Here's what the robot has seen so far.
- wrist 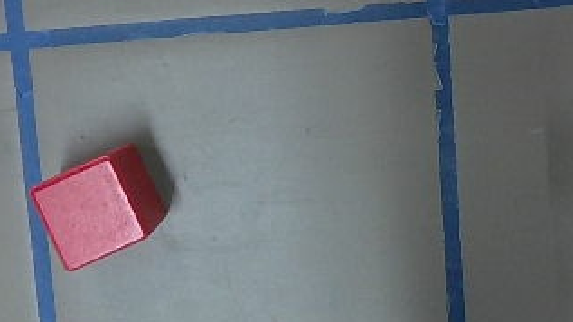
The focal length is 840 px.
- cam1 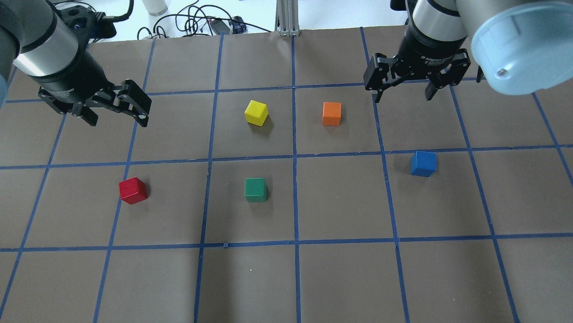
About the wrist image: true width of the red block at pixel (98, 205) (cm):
6.5
